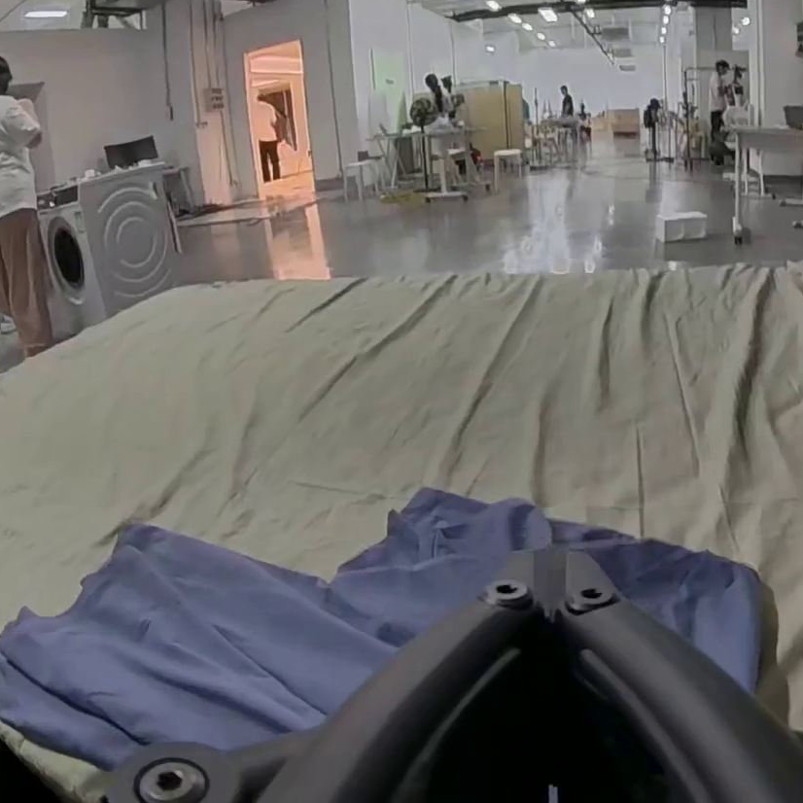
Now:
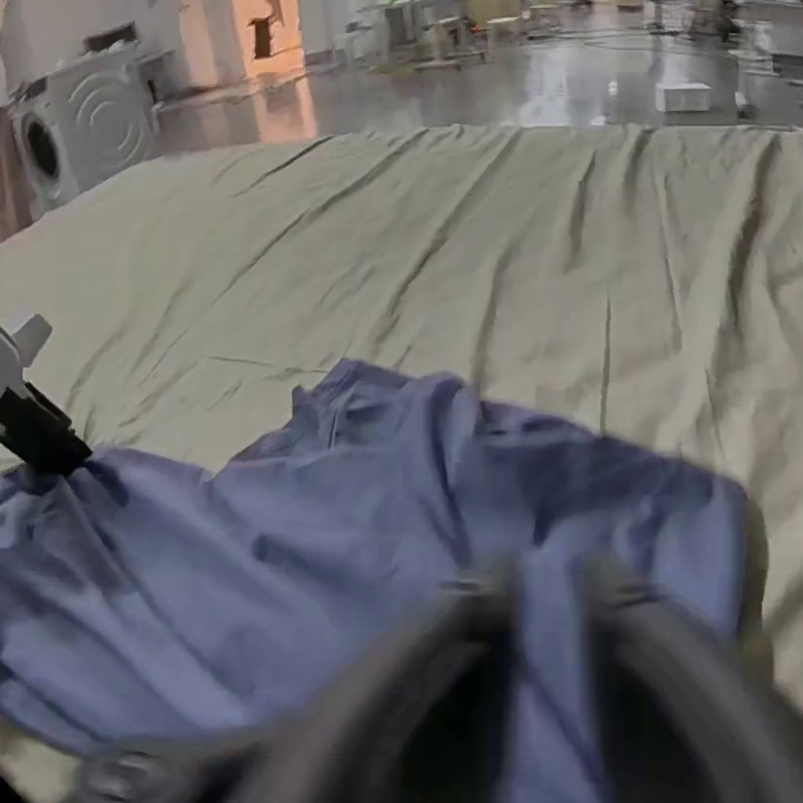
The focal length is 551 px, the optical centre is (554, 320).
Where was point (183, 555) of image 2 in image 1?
[307, 643]
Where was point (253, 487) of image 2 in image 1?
[369, 590]
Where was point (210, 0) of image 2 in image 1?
[227, 119]
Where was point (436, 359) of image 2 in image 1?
[500, 487]
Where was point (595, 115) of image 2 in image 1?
[596, 245]
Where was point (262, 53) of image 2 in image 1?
[273, 175]
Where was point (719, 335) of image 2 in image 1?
[730, 460]
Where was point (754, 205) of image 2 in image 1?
[754, 344]
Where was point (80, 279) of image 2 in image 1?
[145, 398]
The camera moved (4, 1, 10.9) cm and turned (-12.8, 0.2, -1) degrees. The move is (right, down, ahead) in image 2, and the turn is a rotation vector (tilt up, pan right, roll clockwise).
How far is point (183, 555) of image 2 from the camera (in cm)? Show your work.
Same point in image 1: (307, 643)
Lens distortion: too large to triangulate
Depth by eye ≈ 26.5 cm
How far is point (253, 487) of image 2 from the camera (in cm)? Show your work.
Same point in image 1: (369, 590)
Lens distortion: too large to triangulate
Depth by eye ≈ 31.4 cm
